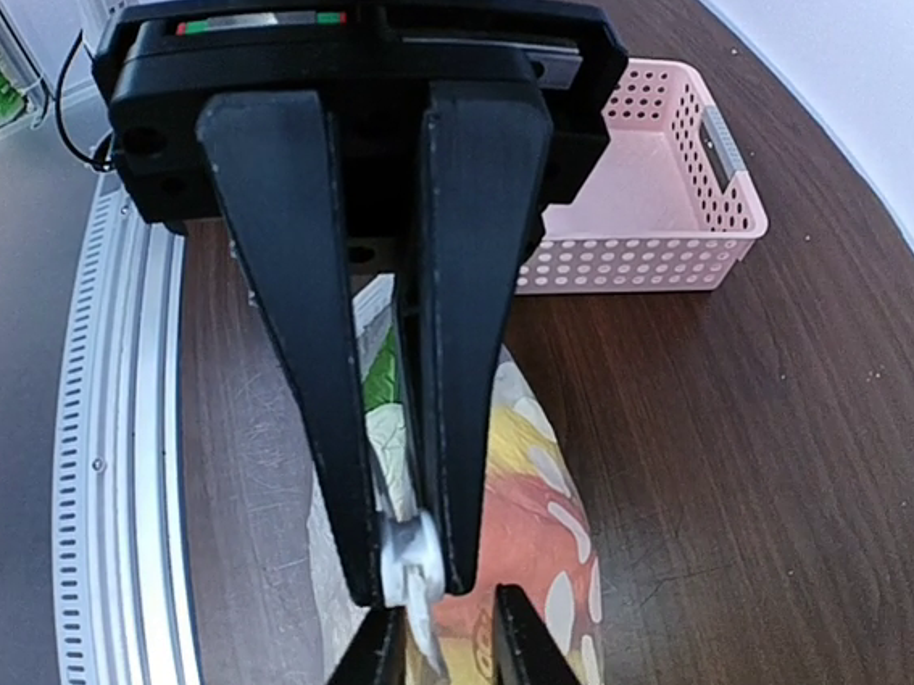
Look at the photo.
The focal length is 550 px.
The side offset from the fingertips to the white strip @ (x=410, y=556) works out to 0.6 cm left.
